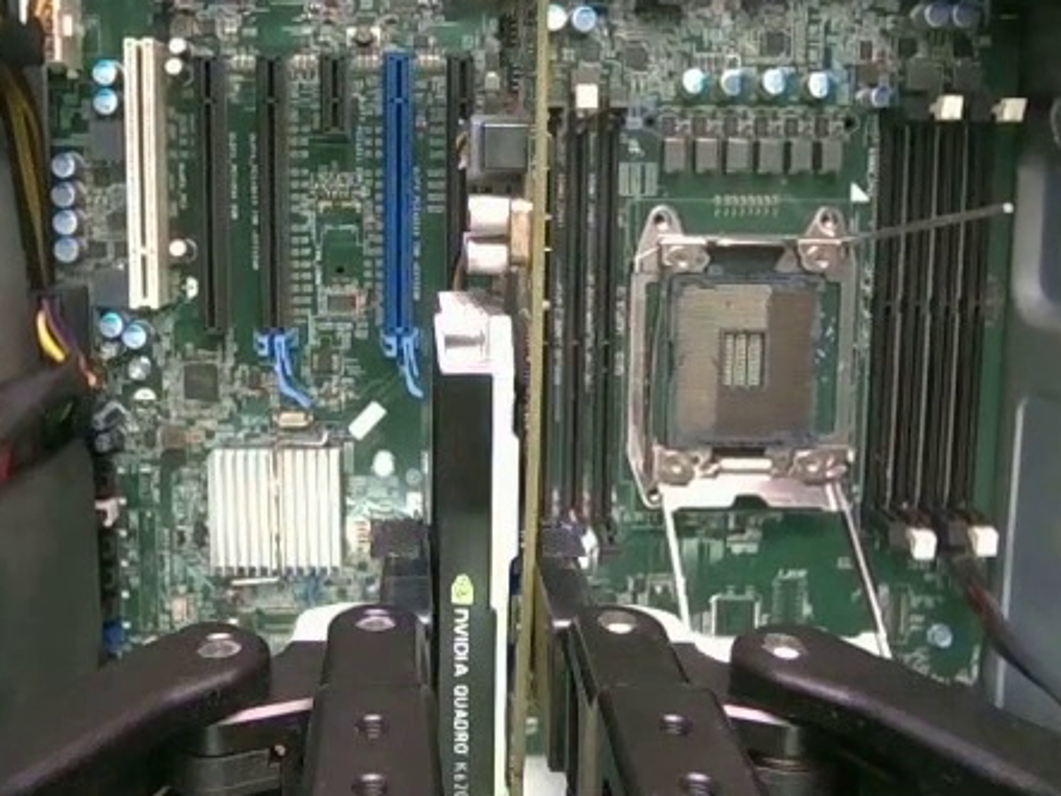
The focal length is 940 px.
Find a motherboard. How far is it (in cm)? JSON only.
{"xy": [280, 125], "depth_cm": 30.9}
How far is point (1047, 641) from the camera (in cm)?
29.9
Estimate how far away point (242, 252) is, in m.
0.313
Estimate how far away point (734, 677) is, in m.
0.099
